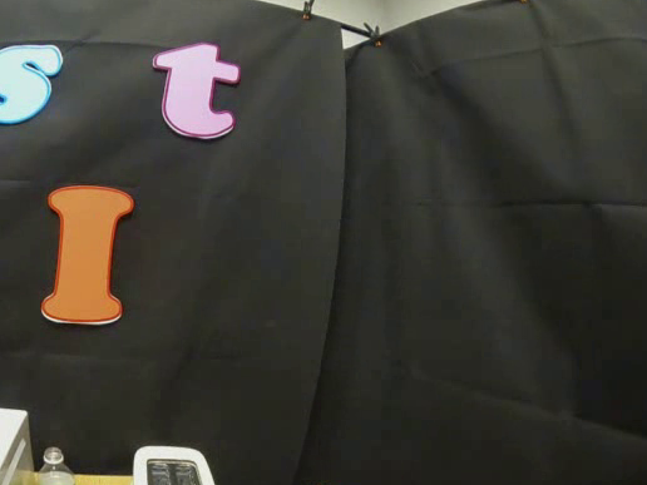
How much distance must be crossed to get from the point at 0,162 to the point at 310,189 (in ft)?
2.182

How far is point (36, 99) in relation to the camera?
2.020 ft

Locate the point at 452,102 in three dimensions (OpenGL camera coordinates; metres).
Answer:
(0.304, 0.358, -0.820)

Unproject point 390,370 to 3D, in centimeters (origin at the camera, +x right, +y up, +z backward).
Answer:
(15.4, -29.6, -80.8)

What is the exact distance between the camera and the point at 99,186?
2.244ft

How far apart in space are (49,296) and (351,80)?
0.979m

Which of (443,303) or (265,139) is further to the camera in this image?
(265,139)

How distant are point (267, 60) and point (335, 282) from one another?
0.638 metres

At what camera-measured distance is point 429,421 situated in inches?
27.81

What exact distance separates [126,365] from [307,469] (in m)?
0.568

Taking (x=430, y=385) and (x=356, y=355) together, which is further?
(x=356, y=355)

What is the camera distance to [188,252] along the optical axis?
783 mm

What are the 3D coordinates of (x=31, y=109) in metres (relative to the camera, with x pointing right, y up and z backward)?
(-0.539, 0.343, -0.611)

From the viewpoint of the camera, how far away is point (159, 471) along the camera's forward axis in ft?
1.634

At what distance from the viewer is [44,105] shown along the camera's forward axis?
0.625 metres

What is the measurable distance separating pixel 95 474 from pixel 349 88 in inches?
50.76

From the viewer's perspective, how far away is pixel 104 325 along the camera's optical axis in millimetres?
682

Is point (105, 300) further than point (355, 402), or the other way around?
point (355, 402)

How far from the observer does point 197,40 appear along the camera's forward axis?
804 mm

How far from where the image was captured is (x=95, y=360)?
0.666 metres

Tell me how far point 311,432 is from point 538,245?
0.728 m
